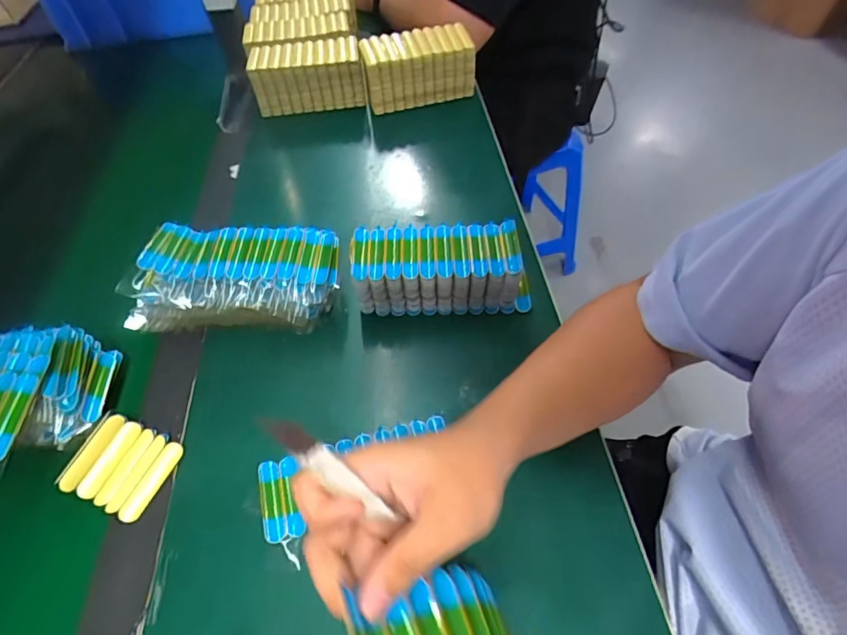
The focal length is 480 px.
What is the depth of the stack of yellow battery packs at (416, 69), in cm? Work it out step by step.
Edges: (365, 77), (475, 55)
Physical span ≈ 16.5 cm
Span in the image = √((475 - 365)² + (77 - 55)²) = 112 px
Depth = focal length × physical span / span in the image = 480 × 16.5 / 112 = 70.7 cm
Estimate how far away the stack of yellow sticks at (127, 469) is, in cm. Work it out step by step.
Edges: (151, 429), (97, 506)
Physical span ≈ 7.6 cm
Span in the image = √((151 - 97)² + (506 - 429)²) = 94 px
Depth = focal length × physical span / span in the image = 480 × 7.6 / 94 = 38.8 cm
